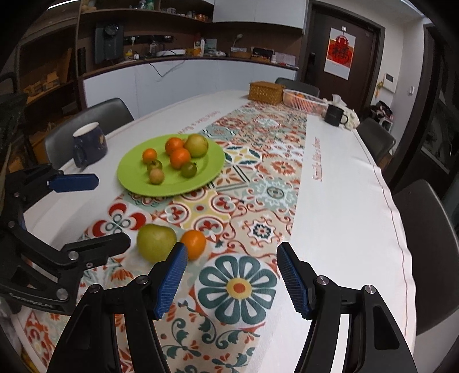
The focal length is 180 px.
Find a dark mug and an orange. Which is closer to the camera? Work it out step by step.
Dark mug: at (89, 143), depth ~ 29.9 cm
Orange: at (195, 241), depth ~ 19.5 cm
Depths: 19.5 < 29.9
Answer: orange
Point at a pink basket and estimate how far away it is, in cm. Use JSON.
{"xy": [297, 100], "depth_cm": 74.1}
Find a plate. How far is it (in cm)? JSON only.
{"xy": [132, 176], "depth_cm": 29.0}
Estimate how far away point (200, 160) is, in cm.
34.9
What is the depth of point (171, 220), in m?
0.245
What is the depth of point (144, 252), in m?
0.171
